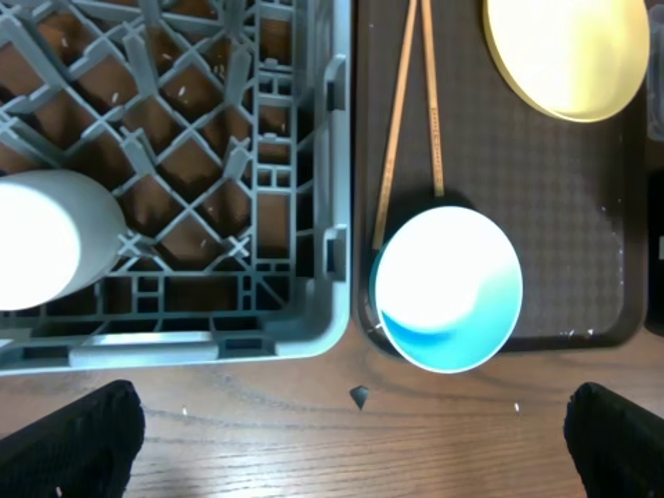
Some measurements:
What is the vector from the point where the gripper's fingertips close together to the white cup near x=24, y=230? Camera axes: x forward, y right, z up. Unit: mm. [98, -140, 42]
